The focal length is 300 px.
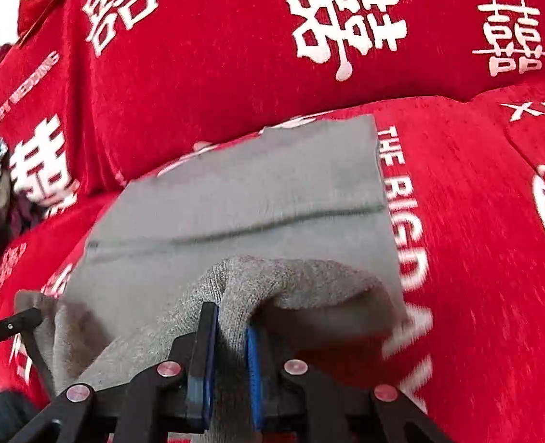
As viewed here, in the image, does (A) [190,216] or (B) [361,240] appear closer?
(B) [361,240]

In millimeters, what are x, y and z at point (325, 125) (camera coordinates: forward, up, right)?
(395, 132, 75)

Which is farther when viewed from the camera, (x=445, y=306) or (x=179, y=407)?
(x=445, y=306)

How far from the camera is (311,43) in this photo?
400 mm

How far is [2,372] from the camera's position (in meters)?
0.299

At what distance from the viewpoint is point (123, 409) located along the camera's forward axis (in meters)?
0.054

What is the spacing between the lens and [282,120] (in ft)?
1.669

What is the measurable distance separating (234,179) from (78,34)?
545 millimetres

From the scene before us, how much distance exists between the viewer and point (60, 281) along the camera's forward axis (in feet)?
1.227

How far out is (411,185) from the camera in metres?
0.251

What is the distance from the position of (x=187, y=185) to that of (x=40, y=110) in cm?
60.5

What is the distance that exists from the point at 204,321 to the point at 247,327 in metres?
0.016

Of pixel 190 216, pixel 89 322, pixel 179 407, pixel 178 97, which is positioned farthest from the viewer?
pixel 178 97

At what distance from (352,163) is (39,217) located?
0.892m

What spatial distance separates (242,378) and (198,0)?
540 millimetres

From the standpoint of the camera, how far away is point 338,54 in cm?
40.1

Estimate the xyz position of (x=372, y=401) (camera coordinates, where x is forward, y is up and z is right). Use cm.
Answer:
(6.5, -4.6, 2.8)

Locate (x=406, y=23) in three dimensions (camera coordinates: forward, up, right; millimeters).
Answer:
(355, 308, 223)

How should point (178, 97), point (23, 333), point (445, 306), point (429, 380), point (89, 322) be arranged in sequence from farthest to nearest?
point (178, 97) → point (89, 322) → point (23, 333) → point (445, 306) → point (429, 380)

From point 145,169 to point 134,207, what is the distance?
228 millimetres

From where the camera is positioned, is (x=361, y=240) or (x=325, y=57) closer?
(x=361, y=240)

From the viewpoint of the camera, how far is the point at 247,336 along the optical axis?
98 mm

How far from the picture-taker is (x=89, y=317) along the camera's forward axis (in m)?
0.270
